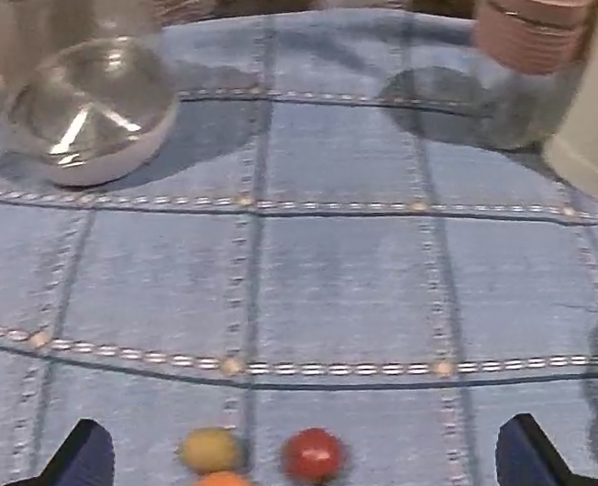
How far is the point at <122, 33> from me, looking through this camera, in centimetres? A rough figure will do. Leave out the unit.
42
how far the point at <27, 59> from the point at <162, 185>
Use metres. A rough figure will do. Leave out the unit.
0.17
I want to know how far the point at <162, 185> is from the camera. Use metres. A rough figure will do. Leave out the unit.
0.43
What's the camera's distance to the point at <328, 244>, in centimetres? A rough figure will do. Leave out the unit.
39
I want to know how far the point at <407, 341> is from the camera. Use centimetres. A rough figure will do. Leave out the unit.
34
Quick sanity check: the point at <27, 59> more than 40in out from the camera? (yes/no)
No
